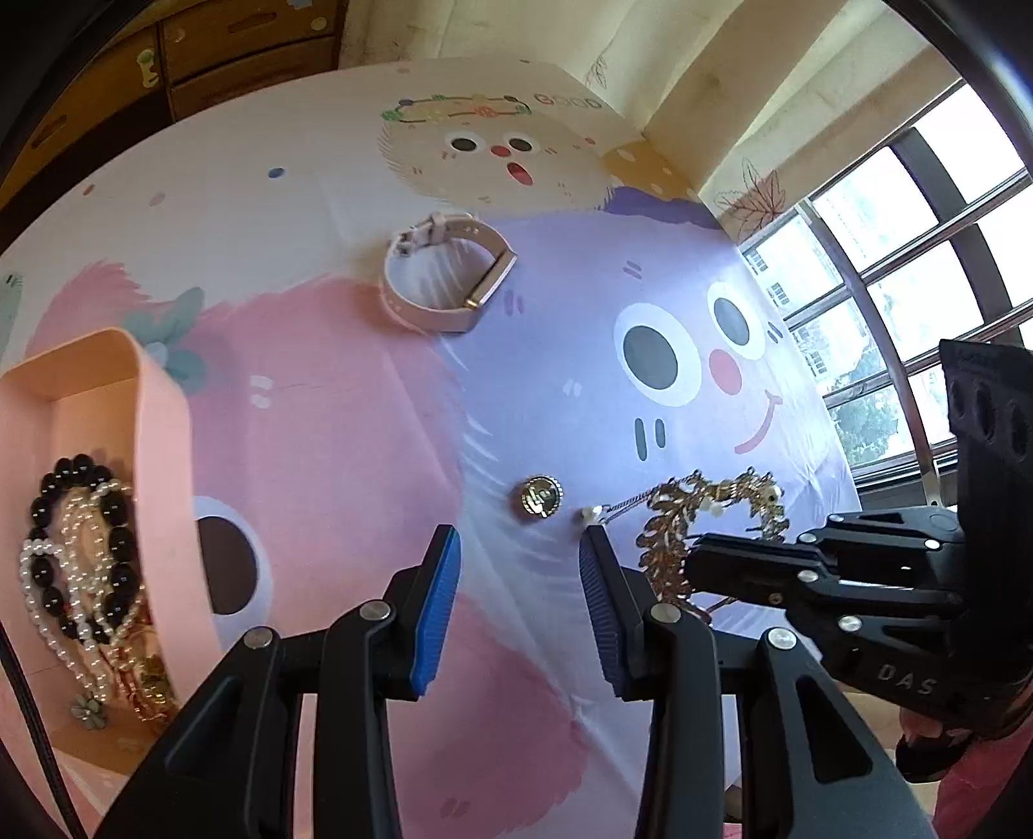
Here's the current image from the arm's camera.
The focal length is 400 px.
Does the round gold brooch need to move down or up in the image so that it reaches the pink-strapped watch?
A: up B: down
Answer:
A
Given a 1 cm finger opening, is the round gold brooch narrow enough?
A: Yes B: No
Answer:
B
